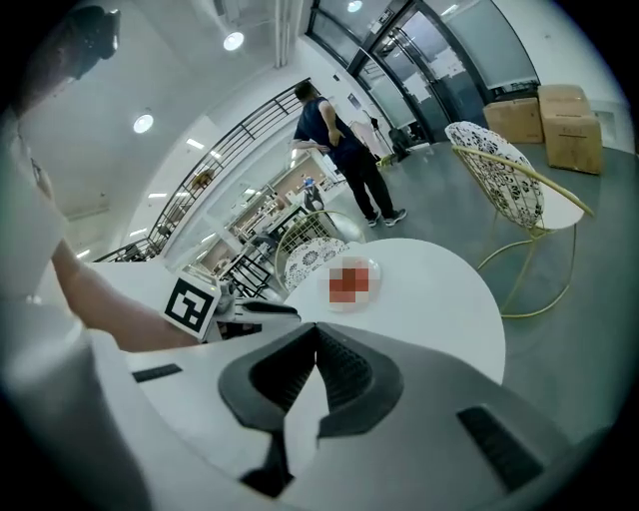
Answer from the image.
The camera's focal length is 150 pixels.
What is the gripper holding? The gripper isn't holding anything.
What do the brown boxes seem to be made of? They seem to be made of cardboard.
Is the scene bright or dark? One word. Bright
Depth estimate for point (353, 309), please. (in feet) Around 1 foot
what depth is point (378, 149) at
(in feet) Around 11 feet
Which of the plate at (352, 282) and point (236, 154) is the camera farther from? Point (236, 154)
